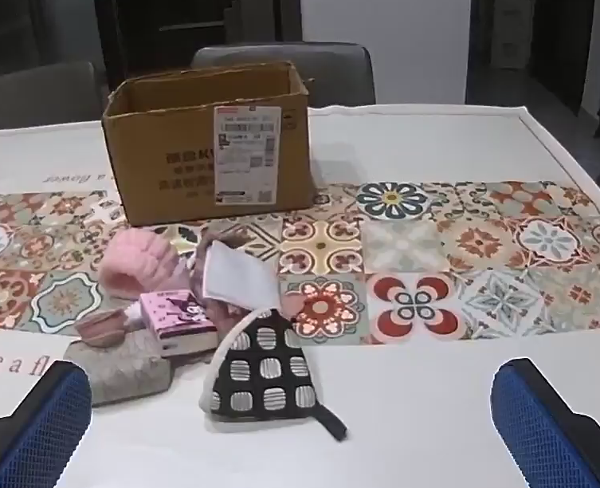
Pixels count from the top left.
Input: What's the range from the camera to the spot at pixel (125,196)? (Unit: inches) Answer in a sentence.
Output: The spot at pixel (125,196) appears at a camera distance of 22.1 inches.
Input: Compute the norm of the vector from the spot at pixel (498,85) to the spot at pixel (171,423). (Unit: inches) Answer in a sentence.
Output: In the real scene, the spot at pixel (498,85) and the spot at pixel (171,423) are separated by 134.5 inches, point to point.
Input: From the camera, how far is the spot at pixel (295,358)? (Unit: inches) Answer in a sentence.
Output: The spot at pixel (295,358) lies at roughly 14.9 inches from the camera.
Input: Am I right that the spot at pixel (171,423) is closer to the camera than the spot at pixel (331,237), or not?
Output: yes
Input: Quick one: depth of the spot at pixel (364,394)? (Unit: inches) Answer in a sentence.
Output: The spot at pixel (364,394) is at a depth of 15.1 inches.
